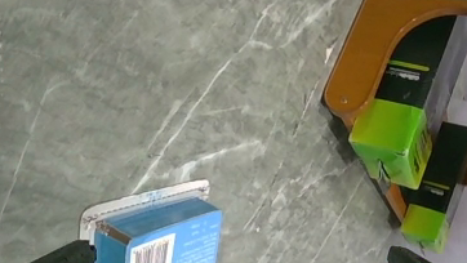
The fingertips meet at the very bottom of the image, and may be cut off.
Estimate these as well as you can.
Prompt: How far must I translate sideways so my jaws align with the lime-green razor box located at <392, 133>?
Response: 0.117 m to the right

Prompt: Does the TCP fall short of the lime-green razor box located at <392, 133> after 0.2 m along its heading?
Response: yes

